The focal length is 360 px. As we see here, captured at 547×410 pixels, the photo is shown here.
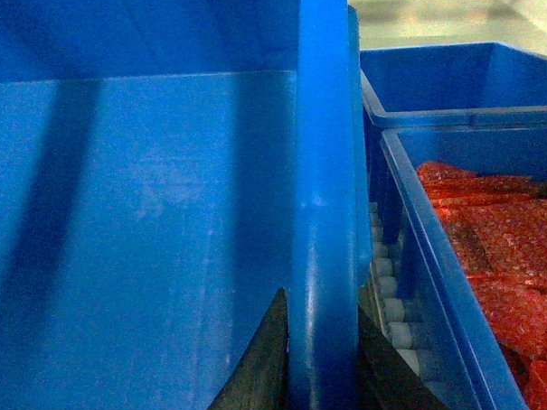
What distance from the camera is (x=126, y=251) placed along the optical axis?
259 mm

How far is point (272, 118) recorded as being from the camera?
28.7 cm

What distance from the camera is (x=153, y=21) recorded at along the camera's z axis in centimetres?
28.4

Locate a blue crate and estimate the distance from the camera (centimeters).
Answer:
[431, 251], 26.8 centimeters

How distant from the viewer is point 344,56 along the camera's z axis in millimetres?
105

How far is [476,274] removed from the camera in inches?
13.98

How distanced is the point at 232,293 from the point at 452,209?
1.019ft

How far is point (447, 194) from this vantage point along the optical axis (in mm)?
440

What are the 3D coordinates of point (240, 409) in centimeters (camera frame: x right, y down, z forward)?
(-0.6, 3.5, 6.1)

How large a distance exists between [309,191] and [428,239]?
221 mm

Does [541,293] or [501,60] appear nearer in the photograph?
[541,293]

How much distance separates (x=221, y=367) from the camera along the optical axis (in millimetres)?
219

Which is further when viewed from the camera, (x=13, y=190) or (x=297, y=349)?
(x=13, y=190)

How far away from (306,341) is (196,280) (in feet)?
0.589

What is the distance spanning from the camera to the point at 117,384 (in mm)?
218

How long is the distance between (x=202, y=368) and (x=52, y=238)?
0.150 m

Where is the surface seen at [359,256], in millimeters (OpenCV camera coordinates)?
(22, 13, 92)
